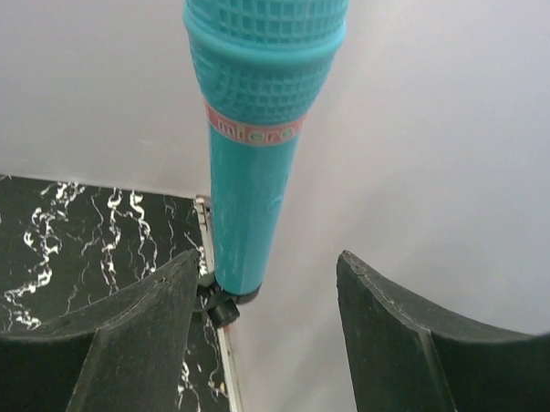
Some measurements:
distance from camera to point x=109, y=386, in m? 0.066 metres
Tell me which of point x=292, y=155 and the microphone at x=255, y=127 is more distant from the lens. point x=292, y=155
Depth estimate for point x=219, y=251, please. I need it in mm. 186 millimetres
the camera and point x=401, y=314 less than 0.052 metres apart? no
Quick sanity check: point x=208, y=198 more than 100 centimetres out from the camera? no
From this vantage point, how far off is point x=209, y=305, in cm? 22.0 centimetres
